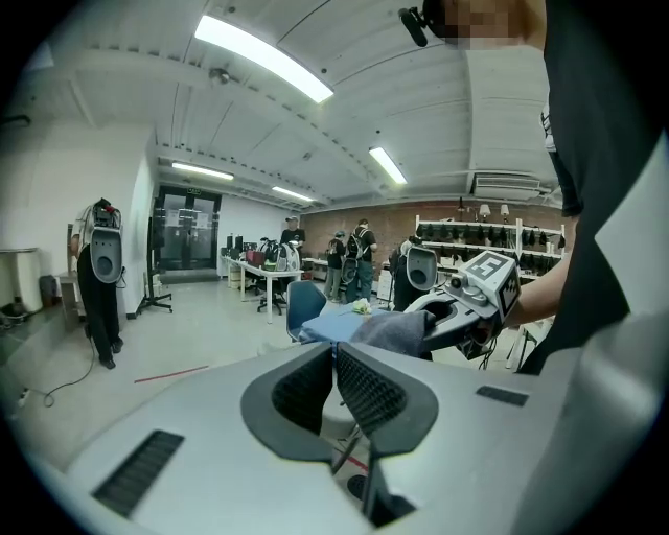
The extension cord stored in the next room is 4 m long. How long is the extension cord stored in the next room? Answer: The extension cord is 4 m long.
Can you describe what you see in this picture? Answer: A fisheye view over a gripper's jaws shows a bright workshop-like room with several people, some wearing backpack-like gear, along with tables, shelves, a blue chair and another gripper near a grey cloth.
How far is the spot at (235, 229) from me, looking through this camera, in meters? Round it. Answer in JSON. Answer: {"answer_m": 4.7}
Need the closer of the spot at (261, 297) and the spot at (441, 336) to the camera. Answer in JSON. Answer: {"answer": "spot at (441, 336)"}
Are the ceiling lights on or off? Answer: On
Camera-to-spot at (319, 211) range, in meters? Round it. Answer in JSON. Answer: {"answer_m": 5.7}
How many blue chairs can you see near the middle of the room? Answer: One
